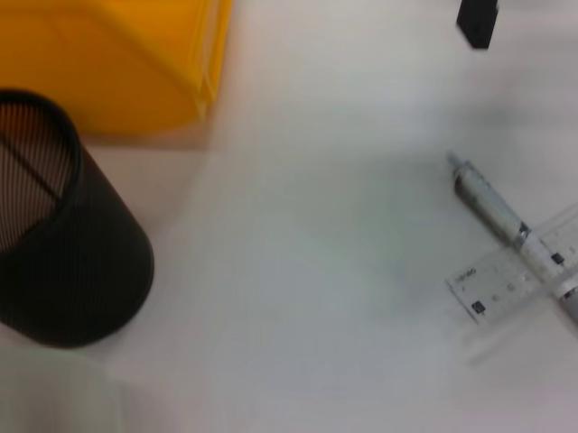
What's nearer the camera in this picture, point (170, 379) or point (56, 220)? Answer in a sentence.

That would be point (56, 220).

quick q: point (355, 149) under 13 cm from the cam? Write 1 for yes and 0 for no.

0

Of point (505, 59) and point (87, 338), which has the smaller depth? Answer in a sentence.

Point (87, 338) is in front.

